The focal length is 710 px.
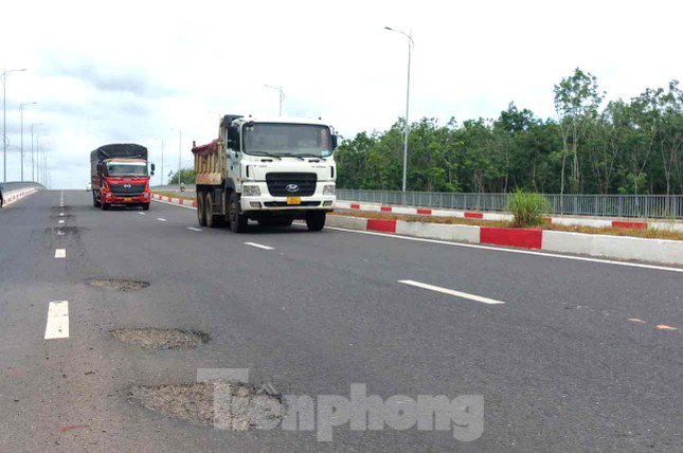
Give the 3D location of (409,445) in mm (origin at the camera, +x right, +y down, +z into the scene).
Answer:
(334, 1078, 3486)

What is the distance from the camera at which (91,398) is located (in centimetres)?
422

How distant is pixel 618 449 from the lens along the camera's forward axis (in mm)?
3340

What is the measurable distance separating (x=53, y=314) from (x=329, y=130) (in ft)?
40.1

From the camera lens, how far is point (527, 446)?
11.2ft

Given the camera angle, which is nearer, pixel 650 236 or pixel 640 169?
pixel 650 236

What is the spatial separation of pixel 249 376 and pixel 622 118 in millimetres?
80271

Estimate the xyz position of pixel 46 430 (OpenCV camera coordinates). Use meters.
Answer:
(-1.55, 1.07, 3.72)

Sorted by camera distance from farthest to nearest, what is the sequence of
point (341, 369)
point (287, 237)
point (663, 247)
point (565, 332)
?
point (287, 237) → point (663, 247) → point (565, 332) → point (341, 369)

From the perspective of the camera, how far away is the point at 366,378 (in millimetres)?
4539

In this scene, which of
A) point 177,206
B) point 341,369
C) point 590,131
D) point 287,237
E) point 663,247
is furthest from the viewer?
point 590,131

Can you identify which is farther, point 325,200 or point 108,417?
point 325,200

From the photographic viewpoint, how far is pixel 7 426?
12.5ft

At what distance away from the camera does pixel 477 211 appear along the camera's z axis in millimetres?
37156

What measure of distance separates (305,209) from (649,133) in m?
64.9

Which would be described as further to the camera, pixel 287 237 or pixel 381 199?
pixel 381 199

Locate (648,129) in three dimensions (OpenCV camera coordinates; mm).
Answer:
(32367, -10212, 74562)

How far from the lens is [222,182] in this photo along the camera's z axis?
64.4 ft

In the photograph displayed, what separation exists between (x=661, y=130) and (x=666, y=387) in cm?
7633

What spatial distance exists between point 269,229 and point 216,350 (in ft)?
50.9

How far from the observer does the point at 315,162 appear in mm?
18078

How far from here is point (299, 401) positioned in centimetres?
412

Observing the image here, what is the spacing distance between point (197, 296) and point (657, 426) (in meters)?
5.36
